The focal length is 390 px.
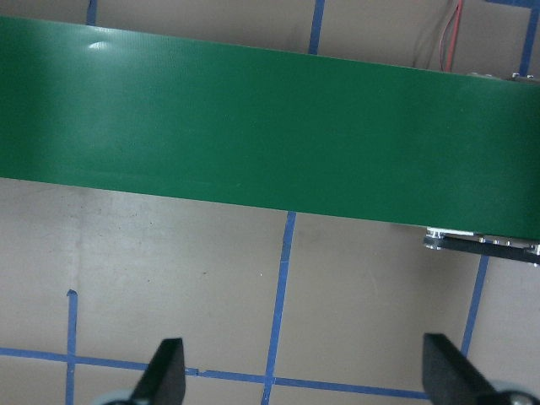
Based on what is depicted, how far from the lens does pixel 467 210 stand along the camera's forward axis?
0.387 meters

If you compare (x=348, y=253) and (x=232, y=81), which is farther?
(x=348, y=253)

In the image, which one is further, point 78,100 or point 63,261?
point 63,261

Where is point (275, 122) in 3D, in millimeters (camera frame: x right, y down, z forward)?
(4, -76, 373)

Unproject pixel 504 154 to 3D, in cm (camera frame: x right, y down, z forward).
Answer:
(22.7, -4.6, 38.1)

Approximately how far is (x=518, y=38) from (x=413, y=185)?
0.720 feet

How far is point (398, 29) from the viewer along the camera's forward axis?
1.406ft

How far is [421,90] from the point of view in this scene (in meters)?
0.368

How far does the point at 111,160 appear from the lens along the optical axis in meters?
0.376

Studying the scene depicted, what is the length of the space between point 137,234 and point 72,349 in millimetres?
170

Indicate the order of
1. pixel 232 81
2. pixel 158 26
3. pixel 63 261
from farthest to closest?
pixel 63 261, pixel 158 26, pixel 232 81

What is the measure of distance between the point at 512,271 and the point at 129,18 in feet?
1.739

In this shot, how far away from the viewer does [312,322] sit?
482 mm

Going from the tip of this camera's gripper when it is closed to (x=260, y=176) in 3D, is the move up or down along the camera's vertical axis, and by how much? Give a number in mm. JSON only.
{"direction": "up", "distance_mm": 83}

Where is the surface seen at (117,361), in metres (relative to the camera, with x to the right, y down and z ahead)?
(-0.191, 0.197, 0.486)

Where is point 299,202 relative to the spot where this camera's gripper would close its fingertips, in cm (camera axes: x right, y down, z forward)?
(1.6, -5.7, 22.3)

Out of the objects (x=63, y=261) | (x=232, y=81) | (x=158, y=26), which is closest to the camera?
(x=232, y=81)

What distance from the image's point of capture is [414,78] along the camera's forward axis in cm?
36.5

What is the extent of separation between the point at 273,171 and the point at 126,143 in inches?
5.61

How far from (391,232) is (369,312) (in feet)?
0.339

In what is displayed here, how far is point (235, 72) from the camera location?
1.198 ft

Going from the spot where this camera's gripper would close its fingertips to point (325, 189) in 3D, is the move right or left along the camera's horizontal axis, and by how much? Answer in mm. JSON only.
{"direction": "right", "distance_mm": 40}

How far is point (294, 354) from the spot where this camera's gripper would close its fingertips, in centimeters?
35.4

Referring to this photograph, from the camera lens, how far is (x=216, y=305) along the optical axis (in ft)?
1.564

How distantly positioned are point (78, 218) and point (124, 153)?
5.32 inches

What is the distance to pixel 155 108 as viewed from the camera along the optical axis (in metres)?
0.370

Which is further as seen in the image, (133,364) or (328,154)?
(133,364)
